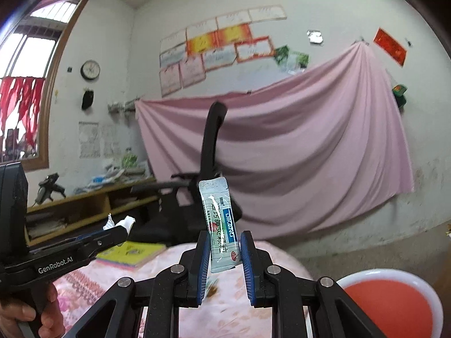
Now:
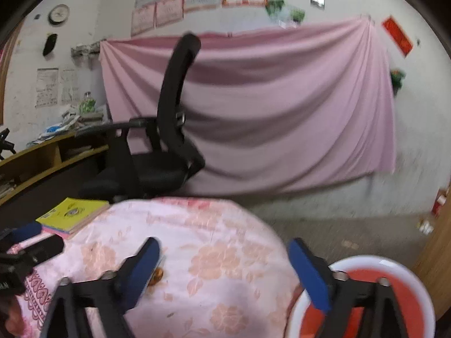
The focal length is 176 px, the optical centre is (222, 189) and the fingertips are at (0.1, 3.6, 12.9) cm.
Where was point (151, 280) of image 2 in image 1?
[208, 293]
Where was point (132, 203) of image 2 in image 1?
[188, 245]
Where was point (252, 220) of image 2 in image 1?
[281, 253]
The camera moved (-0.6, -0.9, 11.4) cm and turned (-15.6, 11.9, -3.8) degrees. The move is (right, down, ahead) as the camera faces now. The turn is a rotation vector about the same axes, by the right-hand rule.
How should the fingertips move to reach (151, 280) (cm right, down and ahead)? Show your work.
In image 1: (208, 293)
Lens distortion: large, but it mostly cancels out here
With the camera's turn undone = (208, 293) rotated by (15.6, -11.9, 3.8) degrees = (169, 237)
Shift in y = 237 − 280 = -43 px
Pixels from centre = 237 − 189 = 48 px
Depth = (focal length × move down − pixels from centre × move ahead) ÷ shift = (176 × (-0.9) − 48 × 11.4) ÷ (-43) = (-158.4 − 547.2) ÷ (-43) = -705.6 ÷ (-43) = 16.4 cm
Right of the camera ≈ -7.9 cm
Down from the camera ≈ 10.1 cm
From the fingertips = (right, down, depth) − fingertips = (-7.9, 10.1, 16.4) − (0.1, 3.6, 12.9) = (-8.0, 6.5, 3.5) cm
Between the fingers? no
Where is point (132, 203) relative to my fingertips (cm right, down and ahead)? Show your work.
In image 1: (188, 245)
Lens distortion: too large to triangulate
Estimated depth ≈ 31.4 cm
Right of the camera ≈ -17.8 cm
Down from the camera ≈ 2.7 cm
From the fingertips = (right, down, depth) − fingertips = (-17.8, 2.7, 31.4) − (0.1, 3.6, 12.9) = (-17.9, -0.9, 18.5) cm
Between the fingers? no
